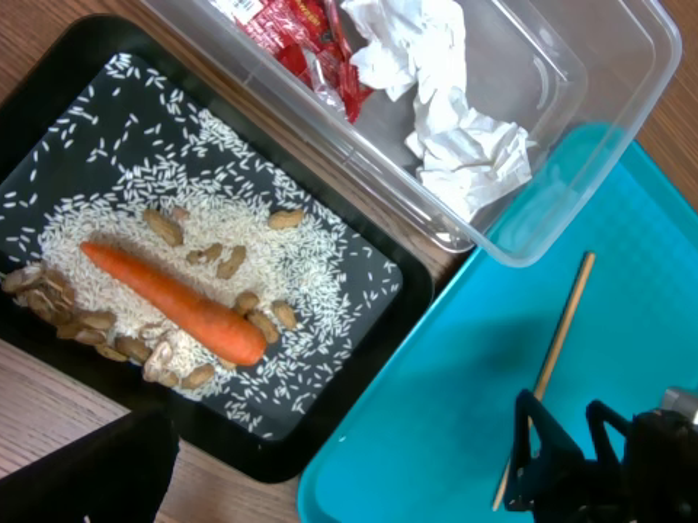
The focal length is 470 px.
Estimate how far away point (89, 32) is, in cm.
27.4
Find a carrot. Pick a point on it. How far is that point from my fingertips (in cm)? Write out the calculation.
Where the fingertips would meet: at (397, 429), depth ≈ 9.5 cm
Carrot: at (220, 329), depth ≈ 30.7 cm
Forward = object depth − fingertip depth = 30.7 − 9.5 = 21.2 cm
Right of the fingertips ≈ -11.7 cm
Down from the fingertips ≈ 0.9 cm
Total distance = √(forward² + right² + down²) = √(21.2² + (-11.7)² + 0.9²) = 24.2 cm
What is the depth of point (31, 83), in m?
0.267
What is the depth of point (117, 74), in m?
0.295
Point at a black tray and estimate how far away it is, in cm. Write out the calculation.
Position in the image: (101, 37)
Edge pixels: (74, 377), (271, 140)
Size in pixels = √((271 − 74)² + (377 − 140)²) = 308 px
True size ≈ 19.6 cm
Distance = focal length × true size ÷ size in pixels = 470 × 19.6 ÷ 308 = 29.9 cm
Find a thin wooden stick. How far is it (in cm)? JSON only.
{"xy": [589, 256], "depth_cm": 41.0}
